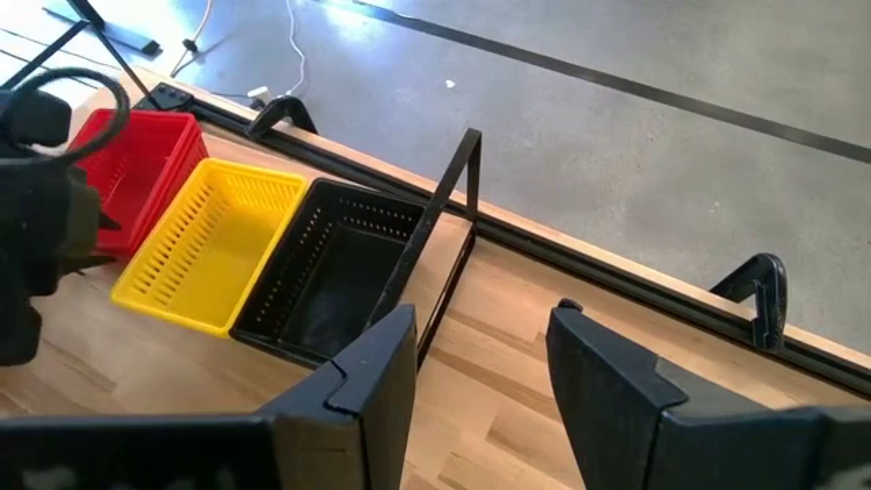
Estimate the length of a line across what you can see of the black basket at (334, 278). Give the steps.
Real size ≈ 16.0 cm
Edges: (282, 356), (370, 191)
Apparent size = √((370 − 282)² + (356 − 191)²) = 187 px
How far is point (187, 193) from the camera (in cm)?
43.3
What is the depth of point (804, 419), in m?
0.040
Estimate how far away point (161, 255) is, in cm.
41.5
